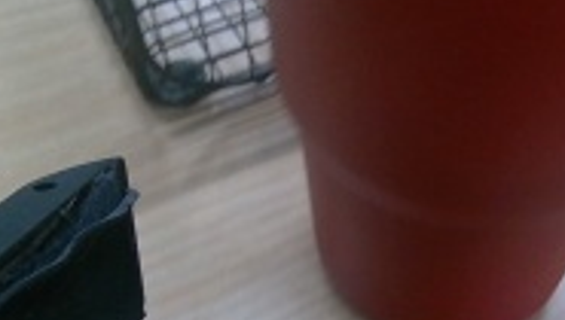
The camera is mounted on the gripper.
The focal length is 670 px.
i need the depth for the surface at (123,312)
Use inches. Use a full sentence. Relative to the camera, the surface at (123,312) sits at a depth of 3.3 inches.
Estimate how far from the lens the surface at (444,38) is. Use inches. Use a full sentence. The surface at (444,38) is at a depth of 3.6 inches.
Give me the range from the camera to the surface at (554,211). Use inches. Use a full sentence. From where the picture was taken, the surface at (554,211) is about 4.7 inches away.
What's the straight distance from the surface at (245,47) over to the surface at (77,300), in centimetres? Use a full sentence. The distance separating the surface at (245,47) and the surface at (77,300) is roughly 17.2 centimetres.
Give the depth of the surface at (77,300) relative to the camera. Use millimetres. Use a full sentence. In this image, the depth of the surface at (77,300) is roughly 76 millimetres.
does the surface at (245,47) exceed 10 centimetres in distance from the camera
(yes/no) Yes
